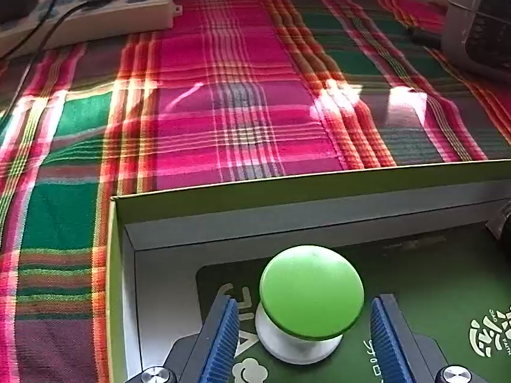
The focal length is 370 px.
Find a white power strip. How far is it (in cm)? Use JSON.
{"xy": [143, 6], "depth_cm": 25.0}
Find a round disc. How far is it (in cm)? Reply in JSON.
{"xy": [311, 292], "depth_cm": 11.6}
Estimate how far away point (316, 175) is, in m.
0.142
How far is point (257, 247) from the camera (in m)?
0.156
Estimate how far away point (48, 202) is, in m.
0.152
